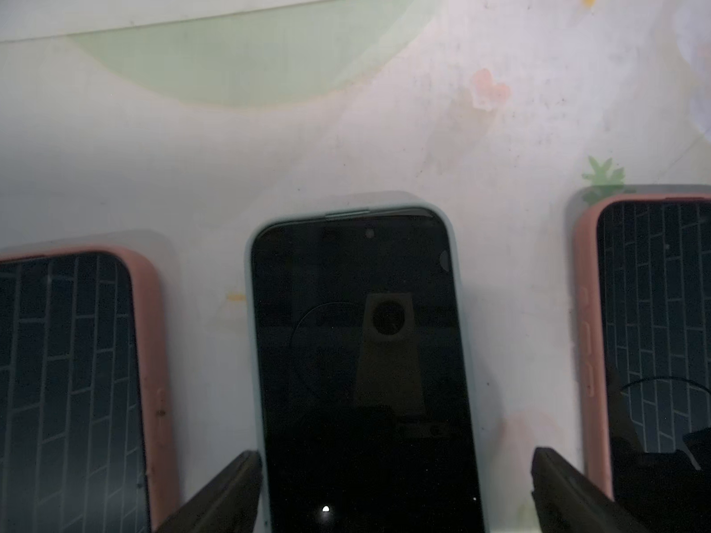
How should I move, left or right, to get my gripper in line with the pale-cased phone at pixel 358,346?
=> left
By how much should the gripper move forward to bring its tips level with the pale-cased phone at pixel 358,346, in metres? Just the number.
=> 0.022
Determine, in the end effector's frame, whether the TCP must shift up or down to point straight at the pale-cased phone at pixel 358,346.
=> up
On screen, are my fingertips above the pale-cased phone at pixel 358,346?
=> no
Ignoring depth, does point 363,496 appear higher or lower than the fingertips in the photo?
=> lower
